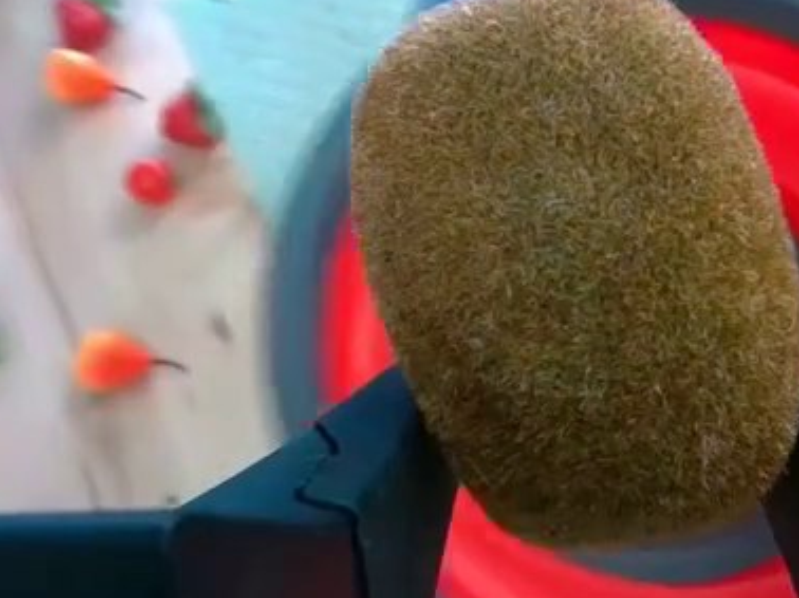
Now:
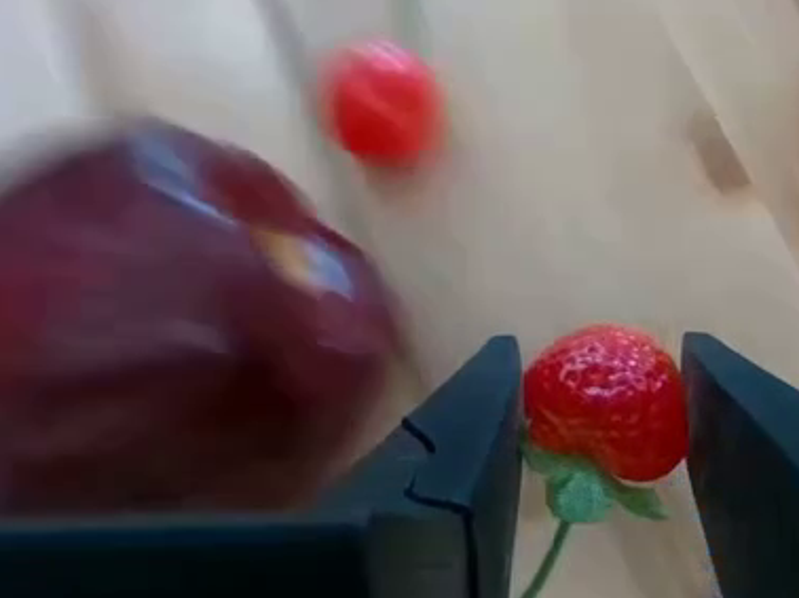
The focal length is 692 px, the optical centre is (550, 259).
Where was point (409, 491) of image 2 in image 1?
on the gripper
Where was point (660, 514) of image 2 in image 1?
out of view
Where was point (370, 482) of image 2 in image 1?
on the gripper
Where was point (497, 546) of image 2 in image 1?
on the gripper
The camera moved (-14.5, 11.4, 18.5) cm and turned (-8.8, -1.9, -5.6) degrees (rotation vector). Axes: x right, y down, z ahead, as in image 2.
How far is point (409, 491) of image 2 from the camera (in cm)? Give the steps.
Match in image 1: it moves with the camera, so can't triangulate
Estimated depth: about 6.2 cm
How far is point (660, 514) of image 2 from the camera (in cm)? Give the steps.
Match in image 1: out of view, so can't triangulate
Estimated depth: about 13.5 cm
